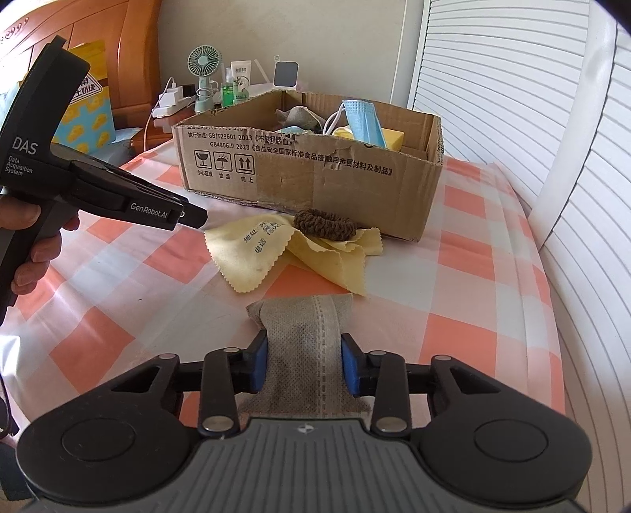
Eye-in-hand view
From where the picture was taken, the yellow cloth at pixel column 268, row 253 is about 8 inches away.
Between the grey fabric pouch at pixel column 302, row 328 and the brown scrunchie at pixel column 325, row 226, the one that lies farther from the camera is the brown scrunchie.
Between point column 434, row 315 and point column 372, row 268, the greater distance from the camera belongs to point column 372, row 268.
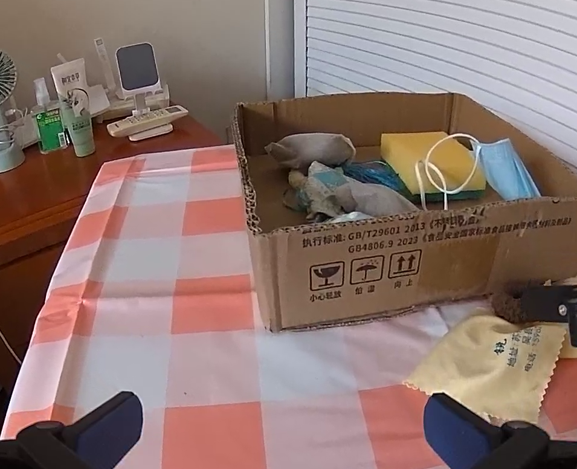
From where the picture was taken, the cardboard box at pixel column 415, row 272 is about 11 inches away.
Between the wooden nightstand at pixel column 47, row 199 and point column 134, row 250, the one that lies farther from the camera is the wooden nightstand at pixel column 47, row 199.
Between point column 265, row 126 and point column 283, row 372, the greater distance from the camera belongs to point column 265, row 126.
